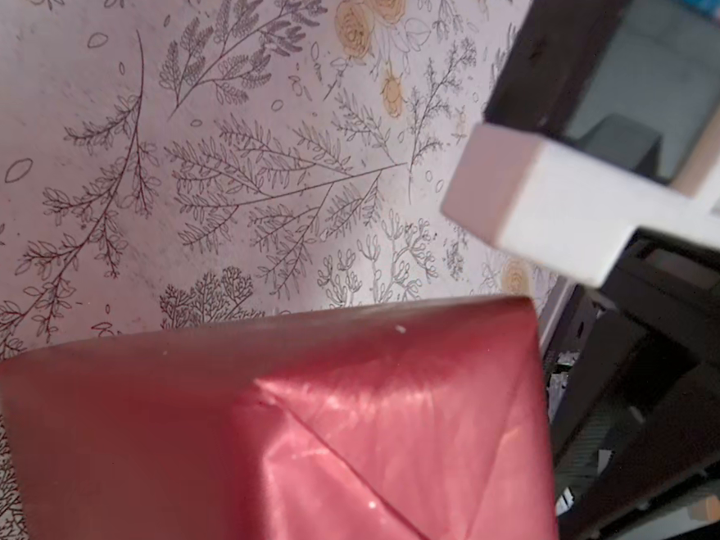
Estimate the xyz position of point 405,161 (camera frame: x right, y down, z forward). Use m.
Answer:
(0.021, -0.055, 0.335)

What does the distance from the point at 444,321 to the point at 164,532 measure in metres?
0.06

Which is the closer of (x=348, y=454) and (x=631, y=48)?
(x=348, y=454)

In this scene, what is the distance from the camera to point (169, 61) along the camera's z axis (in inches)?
8.76

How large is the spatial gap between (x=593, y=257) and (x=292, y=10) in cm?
21.0

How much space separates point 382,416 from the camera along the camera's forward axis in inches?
3.36

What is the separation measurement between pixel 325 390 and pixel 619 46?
0.247 ft

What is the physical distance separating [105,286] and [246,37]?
0.13 m

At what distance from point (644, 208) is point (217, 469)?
0.09 meters

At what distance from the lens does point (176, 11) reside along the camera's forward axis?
0.23m

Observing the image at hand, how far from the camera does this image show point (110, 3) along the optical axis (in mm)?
206

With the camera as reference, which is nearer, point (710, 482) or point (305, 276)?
point (710, 482)

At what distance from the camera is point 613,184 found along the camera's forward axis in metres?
0.12

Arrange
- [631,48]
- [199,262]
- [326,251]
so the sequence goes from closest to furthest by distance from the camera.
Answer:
[631,48]
[199,262]
[326,251]

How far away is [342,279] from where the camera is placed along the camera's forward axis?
284 mm

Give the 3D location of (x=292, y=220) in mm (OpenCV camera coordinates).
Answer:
(-34, -20, 263)

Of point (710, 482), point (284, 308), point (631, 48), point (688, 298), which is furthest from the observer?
point (284, 308)

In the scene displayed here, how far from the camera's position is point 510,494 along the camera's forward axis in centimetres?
10.7

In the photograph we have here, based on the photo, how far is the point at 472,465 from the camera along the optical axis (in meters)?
0.10

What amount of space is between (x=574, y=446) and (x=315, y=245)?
148 millimetres

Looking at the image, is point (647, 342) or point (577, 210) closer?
point (577, 210)

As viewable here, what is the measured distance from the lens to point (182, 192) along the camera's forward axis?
218mm

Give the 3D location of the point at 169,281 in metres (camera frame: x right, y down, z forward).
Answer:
(-0.075, 0.004, 0.208)
